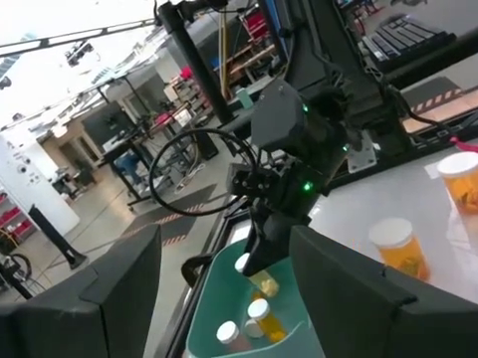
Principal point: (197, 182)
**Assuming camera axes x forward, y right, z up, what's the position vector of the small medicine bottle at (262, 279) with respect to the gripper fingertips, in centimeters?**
[33.2, 7.8, -11.5]

